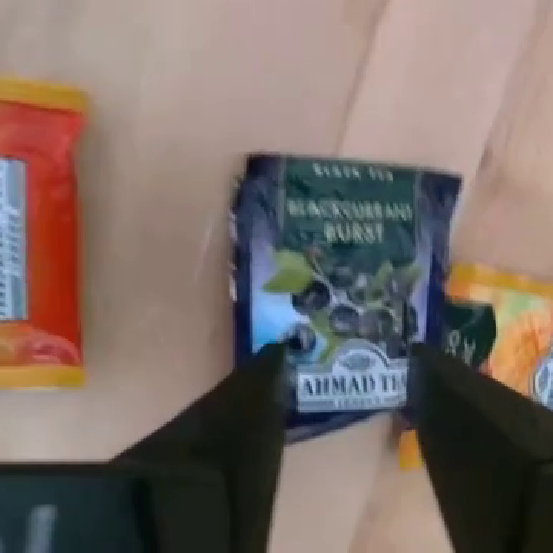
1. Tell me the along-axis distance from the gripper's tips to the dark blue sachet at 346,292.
Estimated 2 centimetres.
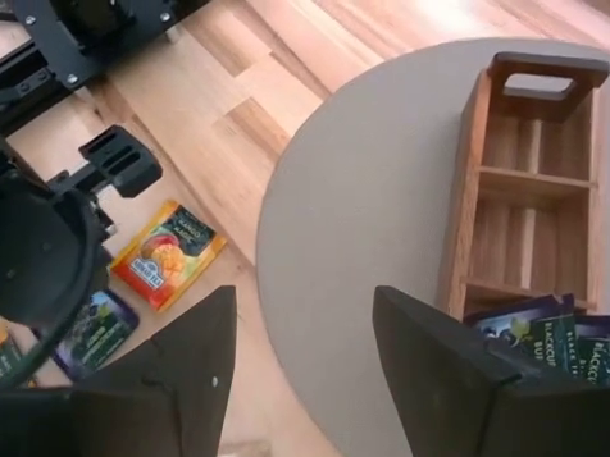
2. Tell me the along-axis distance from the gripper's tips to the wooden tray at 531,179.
Estimated 16 centimetres.
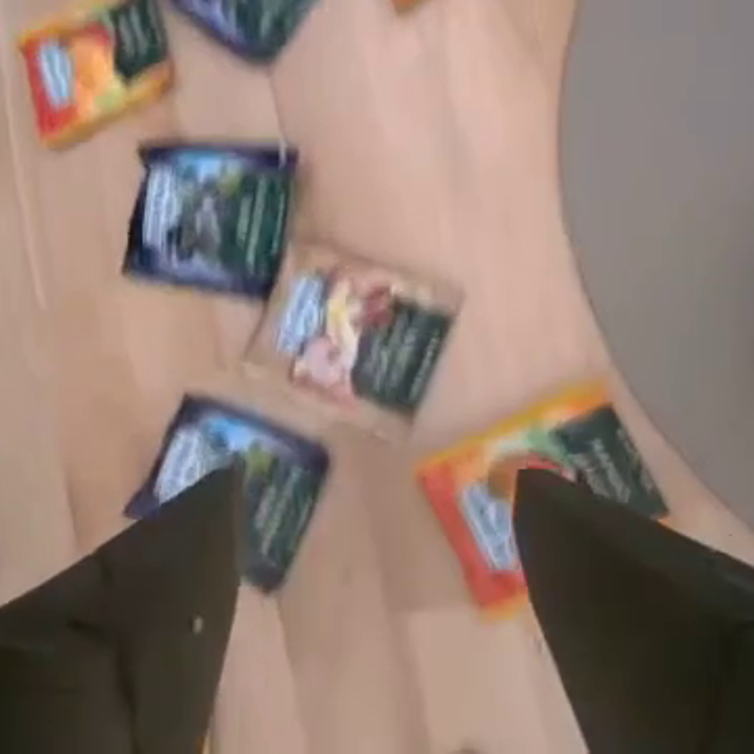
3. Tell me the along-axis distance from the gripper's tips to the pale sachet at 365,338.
Estimated 16 centimetres.
